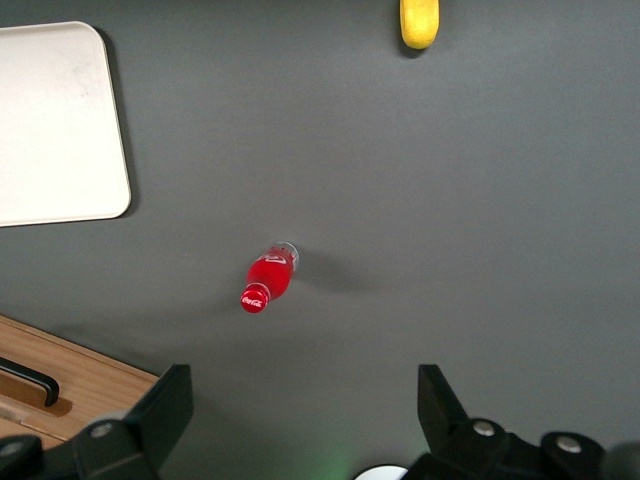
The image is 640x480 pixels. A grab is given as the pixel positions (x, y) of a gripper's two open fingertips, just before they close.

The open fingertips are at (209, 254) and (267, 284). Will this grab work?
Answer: No

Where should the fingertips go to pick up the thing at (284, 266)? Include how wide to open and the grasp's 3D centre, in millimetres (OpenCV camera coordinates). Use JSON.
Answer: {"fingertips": [[233, 274], [286, 305]], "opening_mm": 68, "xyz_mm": [-73, 56, 437]}

